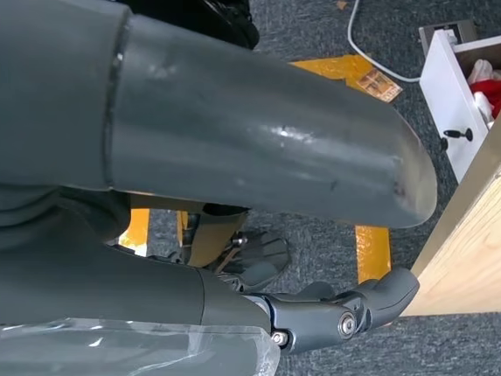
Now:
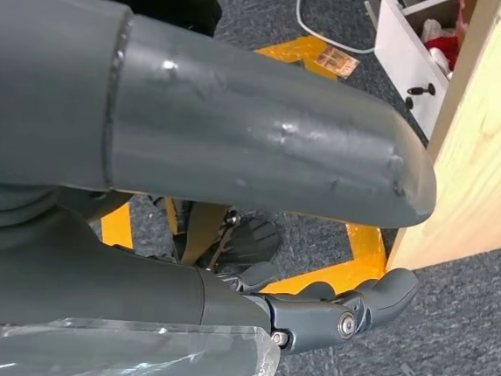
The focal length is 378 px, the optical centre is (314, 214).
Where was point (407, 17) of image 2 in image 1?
[458, 54]
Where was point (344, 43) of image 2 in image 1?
[391, 67]
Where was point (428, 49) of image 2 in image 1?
[473, 92]
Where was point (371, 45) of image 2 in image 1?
[417, 74]
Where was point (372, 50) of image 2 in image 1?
[417, 79]
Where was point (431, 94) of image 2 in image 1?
[468, 139]
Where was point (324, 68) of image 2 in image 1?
[365, 91]
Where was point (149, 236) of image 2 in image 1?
[164, 231]
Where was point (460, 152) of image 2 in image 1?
[462, 254]
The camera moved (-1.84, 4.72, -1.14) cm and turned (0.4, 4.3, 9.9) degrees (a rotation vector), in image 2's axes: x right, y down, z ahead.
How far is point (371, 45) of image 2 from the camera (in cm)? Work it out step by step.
Match in image 1: (417, 74)
Lens distortion: small
Corrected for the turn = (417, 74) rotated by (-0.4, -4.3, -9.9) degrees = (362, 66)
Disparity in y = 66 - 45 = 21 px
Pixels from centre = 66 - 214 = -148 px
Depth = (focal length * move down - pixels from centre * move ahead) / disparity = (378 * 4.72 - (-148) * (-1.14)) / 21 = (1784.16 - 168.72) / 21 = 1615.44 / 21 = 76.9 cm
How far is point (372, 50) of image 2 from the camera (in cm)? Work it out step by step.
Match in image 1: (417, 79)
Lens distortion: small
Corrected for the turn = (417, 79) rotated by (-0.4, -4.3, -9.9) degrees = (363, 71)
Disparity in y = 71 - 50 = 21 px
Pixels from centre = 71 - 214 = -143 px
Depth = (focal length * move down - pixels from centre * move ahead) / disparity = (378 * 4.72 - (-143) * (-1.14)) / 21 = (1784.16 - 163.02) / 21 = 1621.14 / 21 = 77.2 cm
